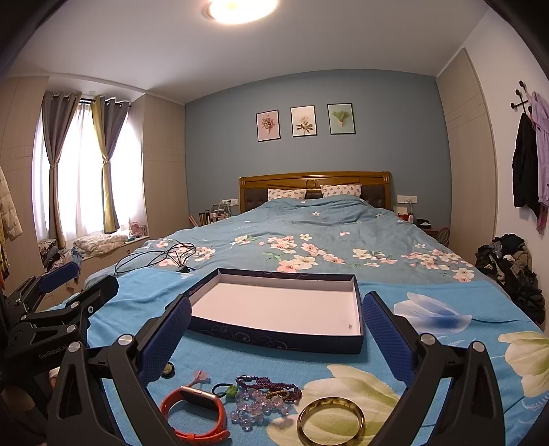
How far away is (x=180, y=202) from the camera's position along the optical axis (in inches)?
111.49

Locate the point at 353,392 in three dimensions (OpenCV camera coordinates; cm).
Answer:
(8.2, 16.2, 16.6)

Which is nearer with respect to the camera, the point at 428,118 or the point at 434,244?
the point at 434,244

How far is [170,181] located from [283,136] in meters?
1.645

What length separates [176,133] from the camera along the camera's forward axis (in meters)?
2.588

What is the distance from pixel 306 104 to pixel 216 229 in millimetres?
1883

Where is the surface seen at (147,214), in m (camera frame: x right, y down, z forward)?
(-1.599, -0.288, 2.268)

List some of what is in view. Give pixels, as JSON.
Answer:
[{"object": "bangle", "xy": [330, 419]}]

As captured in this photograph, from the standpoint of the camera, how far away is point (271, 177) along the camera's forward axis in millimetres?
2449

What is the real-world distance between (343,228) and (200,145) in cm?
243.5

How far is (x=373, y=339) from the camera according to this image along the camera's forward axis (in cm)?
24.4

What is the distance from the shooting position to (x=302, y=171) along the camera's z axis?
7.834ft

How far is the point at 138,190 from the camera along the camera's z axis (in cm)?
219.9

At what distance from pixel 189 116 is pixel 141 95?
2.963 ft

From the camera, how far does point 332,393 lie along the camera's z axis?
0.559 feet

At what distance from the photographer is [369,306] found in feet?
0.331

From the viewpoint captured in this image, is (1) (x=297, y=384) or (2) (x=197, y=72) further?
(2) (x=197, y=72)

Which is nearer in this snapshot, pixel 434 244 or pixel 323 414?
pixel 323 414
